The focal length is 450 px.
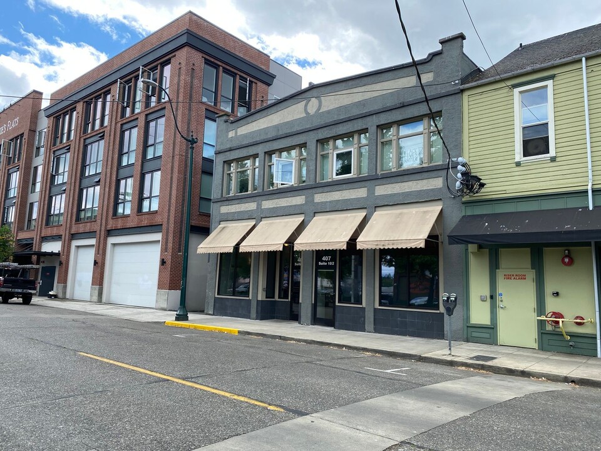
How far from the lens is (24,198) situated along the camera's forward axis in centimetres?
3784

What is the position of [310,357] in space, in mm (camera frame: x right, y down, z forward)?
(214, 2922, 10000)

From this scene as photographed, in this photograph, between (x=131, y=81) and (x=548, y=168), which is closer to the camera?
(x=548, y=168)

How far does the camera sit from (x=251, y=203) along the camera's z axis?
19219mm

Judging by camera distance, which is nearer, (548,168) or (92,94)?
(548,168)

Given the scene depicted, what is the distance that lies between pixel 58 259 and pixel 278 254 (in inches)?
828

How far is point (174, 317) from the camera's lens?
62.6ft

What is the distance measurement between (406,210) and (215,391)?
375 inches

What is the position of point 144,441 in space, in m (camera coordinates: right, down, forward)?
(-1.51, 2.08, 4.38)

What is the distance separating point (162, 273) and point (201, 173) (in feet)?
18.9

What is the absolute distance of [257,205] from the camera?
18922 millimetres

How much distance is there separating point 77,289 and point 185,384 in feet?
88.5

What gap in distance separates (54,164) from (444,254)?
106ft

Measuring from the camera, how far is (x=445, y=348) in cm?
1149

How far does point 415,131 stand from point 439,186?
2208 mm

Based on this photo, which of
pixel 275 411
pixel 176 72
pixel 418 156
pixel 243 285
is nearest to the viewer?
pixel 275 411

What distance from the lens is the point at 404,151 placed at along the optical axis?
48.9ft

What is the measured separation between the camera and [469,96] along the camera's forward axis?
13.5 m

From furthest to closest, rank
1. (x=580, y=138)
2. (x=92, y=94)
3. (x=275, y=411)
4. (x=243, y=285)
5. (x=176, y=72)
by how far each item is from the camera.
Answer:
(x=92, y=94) > (x=176, y=72) > (x=243, y=285) > (x=580, y=138) > (x=275, y=411)

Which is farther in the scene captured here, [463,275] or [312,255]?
[312,255]

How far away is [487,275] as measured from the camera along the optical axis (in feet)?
40.8

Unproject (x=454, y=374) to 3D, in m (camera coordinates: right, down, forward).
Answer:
(3.00, 2.90, 8.84)

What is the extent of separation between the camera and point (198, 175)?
24547mm
